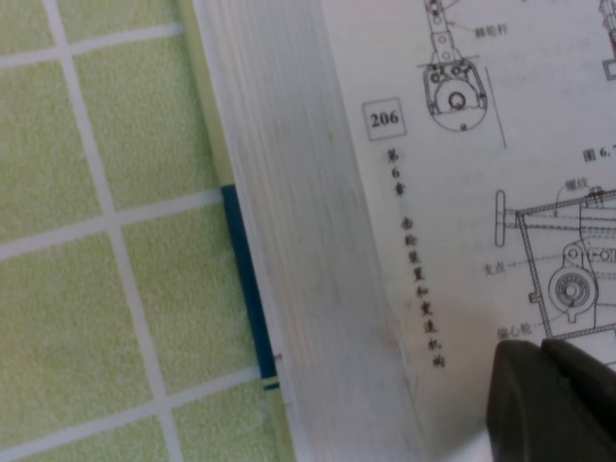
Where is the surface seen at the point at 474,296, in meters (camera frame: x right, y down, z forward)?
(0.040, 0.014, 0.136)

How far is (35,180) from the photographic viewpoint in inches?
5.64

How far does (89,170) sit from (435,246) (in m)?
0.087

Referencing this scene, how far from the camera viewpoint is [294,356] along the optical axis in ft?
0.451

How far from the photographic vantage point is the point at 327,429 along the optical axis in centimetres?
13.4

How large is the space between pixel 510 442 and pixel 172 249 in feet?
0.288

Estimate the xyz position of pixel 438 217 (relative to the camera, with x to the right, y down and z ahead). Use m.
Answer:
(0.032, -0.005, 0.138)

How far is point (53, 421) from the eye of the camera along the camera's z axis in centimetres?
13.6

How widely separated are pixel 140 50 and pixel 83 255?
0.055 m

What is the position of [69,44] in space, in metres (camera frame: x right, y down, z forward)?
(-0.060, -0.050, 0.150)

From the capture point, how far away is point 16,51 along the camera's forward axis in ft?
0.484

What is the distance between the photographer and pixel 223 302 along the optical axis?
0.145 metres

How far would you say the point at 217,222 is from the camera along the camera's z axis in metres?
0.148

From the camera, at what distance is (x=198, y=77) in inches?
5.96

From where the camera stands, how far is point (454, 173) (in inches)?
5.49

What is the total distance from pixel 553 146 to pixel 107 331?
0.117 metres

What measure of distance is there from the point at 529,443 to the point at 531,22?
0.362ft

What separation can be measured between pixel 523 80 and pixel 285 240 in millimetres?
71
